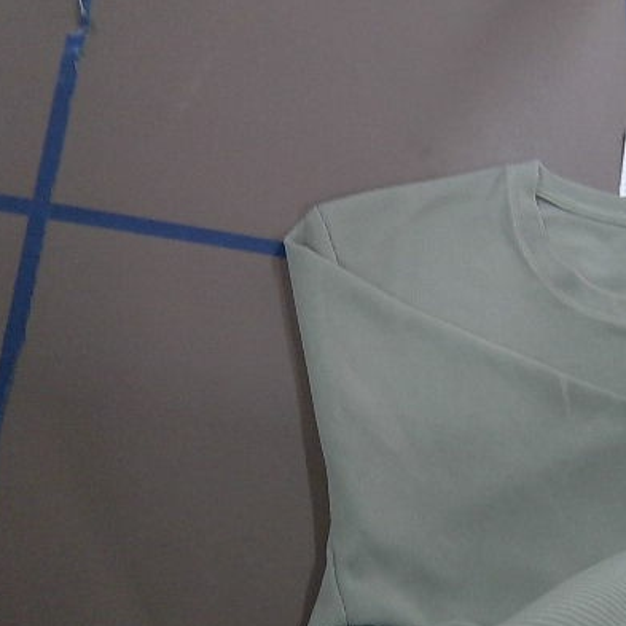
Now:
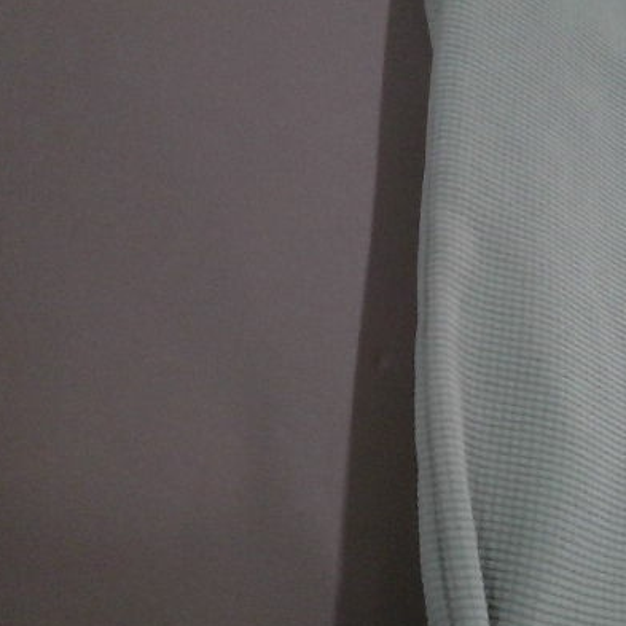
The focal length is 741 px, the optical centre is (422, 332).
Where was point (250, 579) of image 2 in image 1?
[198, 584]
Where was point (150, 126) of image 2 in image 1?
[146, 382]
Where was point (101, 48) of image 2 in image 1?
[122, 347]
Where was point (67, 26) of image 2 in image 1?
[107, 339]
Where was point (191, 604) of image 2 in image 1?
[173, 596]
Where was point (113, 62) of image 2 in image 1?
[128, 353]
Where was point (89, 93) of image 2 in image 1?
[118, 370]
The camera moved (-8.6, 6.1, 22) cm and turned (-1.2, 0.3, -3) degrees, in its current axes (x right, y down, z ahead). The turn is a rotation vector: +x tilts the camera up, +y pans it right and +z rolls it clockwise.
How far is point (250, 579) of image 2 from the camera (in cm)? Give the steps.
Same point in image 1: (198, 584)
Lens distortion: small
Without the rotation = (198, 584) rotated by (1.2, -0.3, 3) degrees = (183, 555)
Disparity in x = 183 - 250 = -67 px
Pixels from centre = 183 - 422 = -239 px
Depth = (focal length * move right - pixels from centre * move ahead) / disparity = (741 * (-8.6) - (-239) * 22) / (-67) = (-6372.6 - (-5258)) / (-67) = -1114.6 / (-67) = 16.6 cm
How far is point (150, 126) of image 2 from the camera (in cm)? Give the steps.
Same point in image 1: (146, 382)
Lens distortion: small
Without the rotation = (146, 382) rotated by (1.2, -0.3, 3) degrees = (140, 352)
Disparity in y = 352 - 126 = 226 px
Pixels from centre = 352 - 332 = 20 px
Depth = (focal length * move down - pixels from centre * move ahead) / disparity = (741 * 6.1 - 20 * 22) / 226 = (4520.1 - 440) / 226 = 4080.1 / 226 = 18.1 cm
